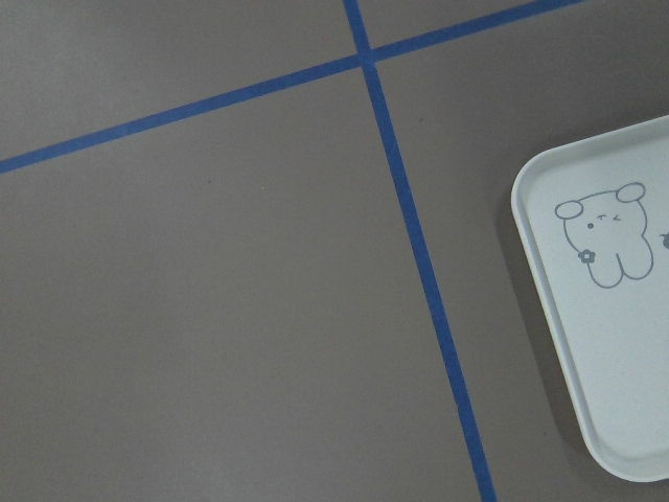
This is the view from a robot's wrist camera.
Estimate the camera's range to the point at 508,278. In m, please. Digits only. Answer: 0.332
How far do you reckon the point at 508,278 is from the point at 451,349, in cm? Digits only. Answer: 6.2
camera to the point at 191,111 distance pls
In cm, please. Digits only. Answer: 35.7
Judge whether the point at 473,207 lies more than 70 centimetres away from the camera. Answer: nope
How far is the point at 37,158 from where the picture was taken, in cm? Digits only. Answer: 36.8
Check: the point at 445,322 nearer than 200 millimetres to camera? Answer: nope
